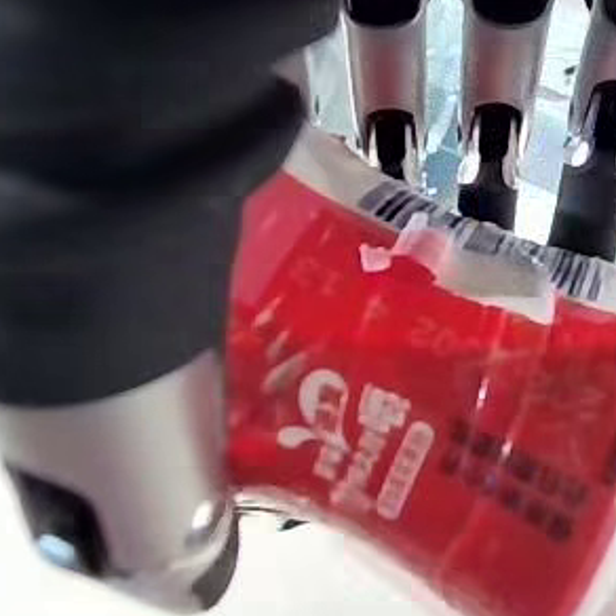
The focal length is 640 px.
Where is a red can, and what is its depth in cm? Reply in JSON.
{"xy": [450, 389], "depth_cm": 9.1}
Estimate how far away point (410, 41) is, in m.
0.14
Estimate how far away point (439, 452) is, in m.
0.09
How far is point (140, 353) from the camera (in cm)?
6.2
